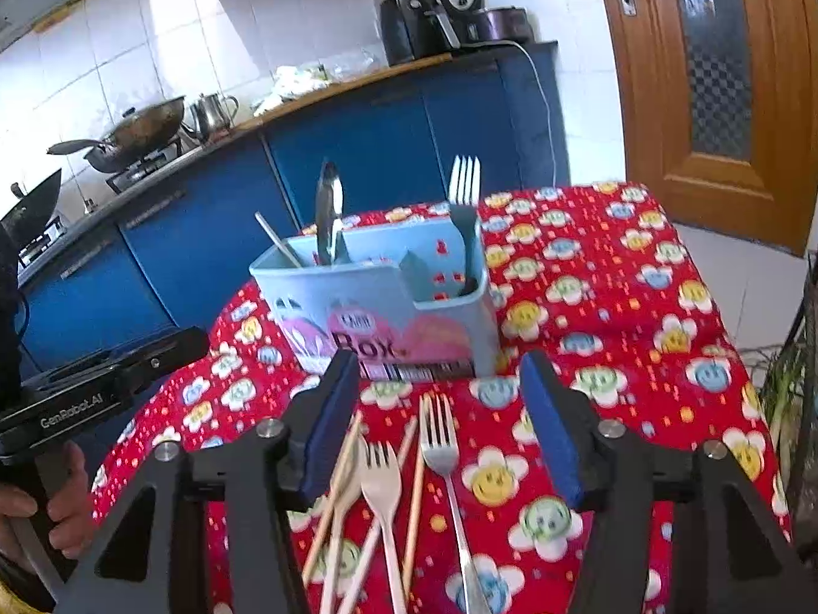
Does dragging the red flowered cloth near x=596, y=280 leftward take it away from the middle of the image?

no

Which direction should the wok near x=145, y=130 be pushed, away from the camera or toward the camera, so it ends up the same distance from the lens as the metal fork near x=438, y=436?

toward the camera

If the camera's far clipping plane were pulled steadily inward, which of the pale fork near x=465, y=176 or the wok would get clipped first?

the wok

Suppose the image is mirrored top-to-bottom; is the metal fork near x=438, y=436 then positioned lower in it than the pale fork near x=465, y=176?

no

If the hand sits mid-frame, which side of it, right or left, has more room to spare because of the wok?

right

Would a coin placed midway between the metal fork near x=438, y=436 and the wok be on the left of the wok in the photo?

no

